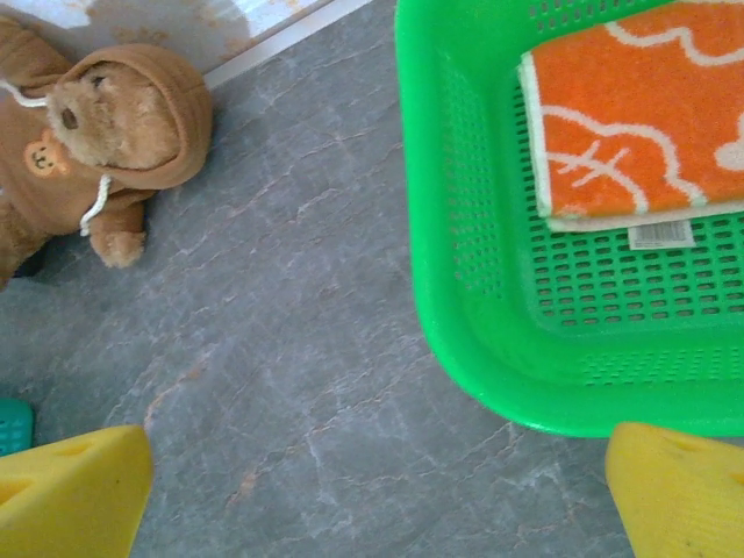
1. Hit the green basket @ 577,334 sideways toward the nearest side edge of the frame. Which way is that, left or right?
right
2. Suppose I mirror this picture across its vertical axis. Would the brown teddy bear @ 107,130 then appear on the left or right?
right
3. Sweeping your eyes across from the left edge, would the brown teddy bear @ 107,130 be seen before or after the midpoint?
before
